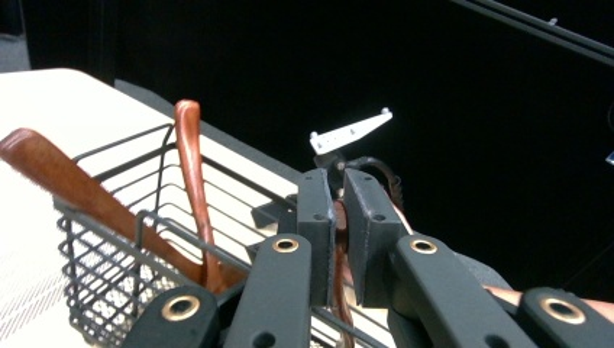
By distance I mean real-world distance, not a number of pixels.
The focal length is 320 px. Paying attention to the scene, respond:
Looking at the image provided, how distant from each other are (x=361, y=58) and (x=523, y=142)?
2.084 feet

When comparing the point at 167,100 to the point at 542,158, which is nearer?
the point at 542,158

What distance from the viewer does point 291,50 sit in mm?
1227

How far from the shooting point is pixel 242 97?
4.589ft

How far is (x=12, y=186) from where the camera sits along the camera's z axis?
28.5 cm

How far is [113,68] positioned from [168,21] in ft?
1.200

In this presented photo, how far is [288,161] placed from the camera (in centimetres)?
145.9

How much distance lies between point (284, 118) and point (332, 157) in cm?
112.4

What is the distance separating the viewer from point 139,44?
1460 mm

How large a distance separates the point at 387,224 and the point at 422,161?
1.233 m

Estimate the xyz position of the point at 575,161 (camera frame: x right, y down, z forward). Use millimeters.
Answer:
(901, -42, 1045)

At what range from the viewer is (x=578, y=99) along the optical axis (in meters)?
0.966

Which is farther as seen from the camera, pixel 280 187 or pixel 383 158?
pixel 383 158

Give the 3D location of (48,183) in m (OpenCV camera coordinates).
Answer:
(-0.102, 0.004, 0.124)

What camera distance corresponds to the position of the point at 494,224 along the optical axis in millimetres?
1231

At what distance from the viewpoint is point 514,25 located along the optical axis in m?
0.900

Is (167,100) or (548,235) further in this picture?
(167,100)
